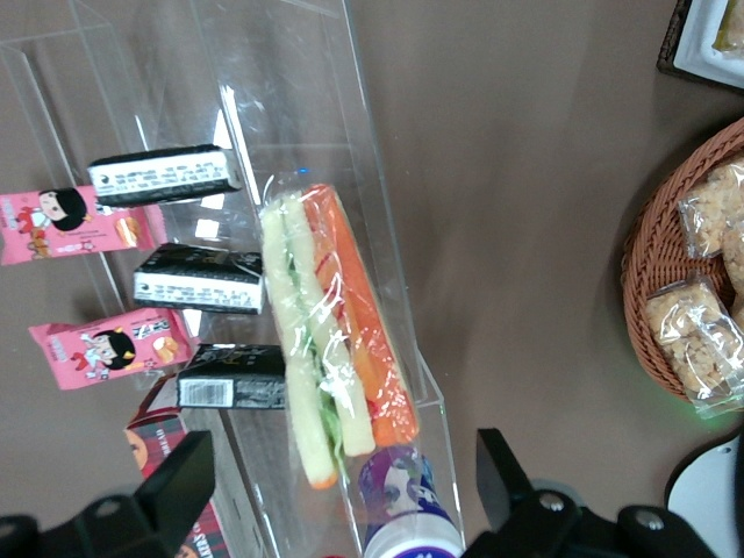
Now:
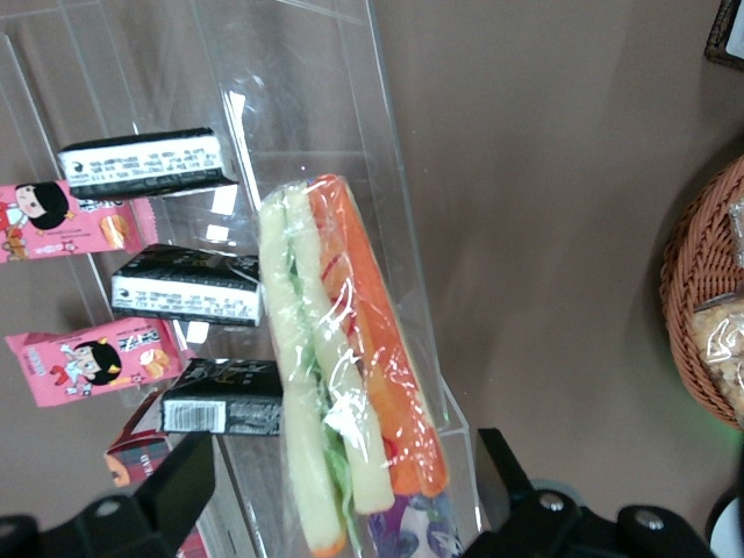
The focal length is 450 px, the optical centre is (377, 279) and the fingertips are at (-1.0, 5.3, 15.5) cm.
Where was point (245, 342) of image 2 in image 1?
[246, 329]
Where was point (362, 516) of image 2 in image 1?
[350, 457]
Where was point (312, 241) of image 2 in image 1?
[307, 242]
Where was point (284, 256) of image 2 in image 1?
[283, 254]
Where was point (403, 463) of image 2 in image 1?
[383, 418]
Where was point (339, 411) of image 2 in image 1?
[331, 379]
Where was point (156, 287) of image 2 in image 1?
[172, 282]
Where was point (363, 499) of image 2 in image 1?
[350, 445]
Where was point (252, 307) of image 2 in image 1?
[255, 297]
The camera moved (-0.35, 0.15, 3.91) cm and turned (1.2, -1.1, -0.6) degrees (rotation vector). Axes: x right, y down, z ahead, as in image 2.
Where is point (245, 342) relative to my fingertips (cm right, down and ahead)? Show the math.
In image 1: (246, 329)
Lens distortion: small
With the camera's turn undone = (246, 329) rotated by (-1.2, 1.1, 0.6) degrees = (254, 337)
Shift in x = 254 - 245 = 9 px, too small to triangulate
Depth by eye ≈ 37.2 cm
Right of the camera = (x - centre x) · depth / focal length = (245 - 377) · 37.2 / 450 = -10.9 cm
Down from the camera = (y - centre y) · depth / focal length = (342 - 279) · 37.2 / 450 = 5.2 cm
From the fingertips = (right, down, depth) - fingertips = (-10.9, 5.2, 37.2) - (-1.0, 5.3, 15.5) = (-9.9, -0.1, 21.7) cm
Is that point where the fingertips would close? no
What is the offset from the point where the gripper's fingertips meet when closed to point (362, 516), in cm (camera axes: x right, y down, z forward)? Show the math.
In image 1: (350, 457)
Lens distortion: small
With the camera's turn undone = (350, 457) rotated by (-1.2, 1.1, 0.6) degrees = (357, 468)
Shift in y = 468 - 516 = -48 px
Pixels from centre = 468 - 279 = 189 px
Depth = (focal length · move down - pixels from centre · move ahead) / shift = (450 · 0.15 - 189 · 3.91) / (-48) = (67.5 - 738.99) / (-48) = -671.49 / (-48) = 14.0 cm
Right of the camera = (x - centre x) · depth / focal length = (362 - 377) · 14.0 / 450 = -0.5 cm
Down from the camera = (y - centre y) · depth / focal length = (516 - 279) · 14.0 / 450 = 7.4 cm
From the fingertips = (right, down, depth) - fingertips = (-0.5, 7.4, 14.0) - (-1.0, 5.3, 15.5) = (0.5, 2.1, -1.5) cm
Is that point where the fingertips would close? no
